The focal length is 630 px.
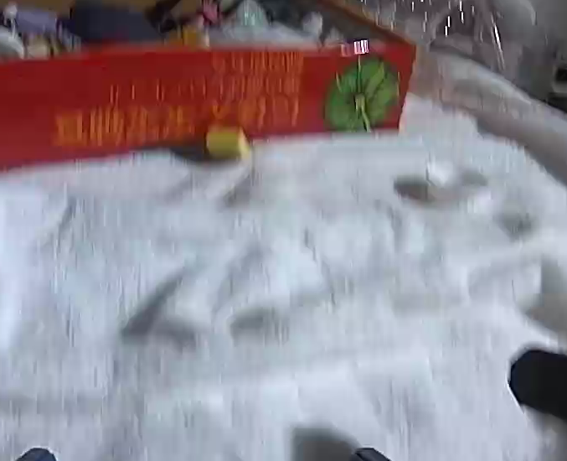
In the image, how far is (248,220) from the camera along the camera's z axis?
29.8 centimetres

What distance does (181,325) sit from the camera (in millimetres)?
231

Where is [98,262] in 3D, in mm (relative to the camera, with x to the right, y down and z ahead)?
(-79, 13, 260)

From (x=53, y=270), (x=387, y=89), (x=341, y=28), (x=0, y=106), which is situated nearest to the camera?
(x=53, y=270)

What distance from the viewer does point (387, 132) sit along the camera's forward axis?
43.1 centimetres

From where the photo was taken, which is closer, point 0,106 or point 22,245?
point 22,245

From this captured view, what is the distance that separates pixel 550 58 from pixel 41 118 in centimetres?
42.7

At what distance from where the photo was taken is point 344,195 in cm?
35.1

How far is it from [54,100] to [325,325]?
0.645 ft

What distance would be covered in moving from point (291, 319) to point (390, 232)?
0.335 ft

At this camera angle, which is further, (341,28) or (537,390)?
(341,28)

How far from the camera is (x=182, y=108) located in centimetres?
35.9

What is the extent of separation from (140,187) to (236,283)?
10.9 cm

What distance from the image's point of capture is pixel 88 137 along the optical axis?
34.5 centimetres

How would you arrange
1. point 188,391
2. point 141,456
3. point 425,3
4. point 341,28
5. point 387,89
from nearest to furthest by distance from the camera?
point 141,456 → point 188,391 → point 387,89 → point 341,28 → point 425,3

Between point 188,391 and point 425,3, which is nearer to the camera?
point 188,391

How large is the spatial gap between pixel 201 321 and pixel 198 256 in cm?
4.8

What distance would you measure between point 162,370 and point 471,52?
45.2cm

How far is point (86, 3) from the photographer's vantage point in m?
0.460

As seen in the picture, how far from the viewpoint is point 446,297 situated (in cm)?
25.6

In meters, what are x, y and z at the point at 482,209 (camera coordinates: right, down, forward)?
(0.118, -0.014, 0.357)

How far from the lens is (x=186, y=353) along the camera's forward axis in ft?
0.710

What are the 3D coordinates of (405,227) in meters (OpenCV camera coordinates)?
(0.064, -0.002, 0.323)
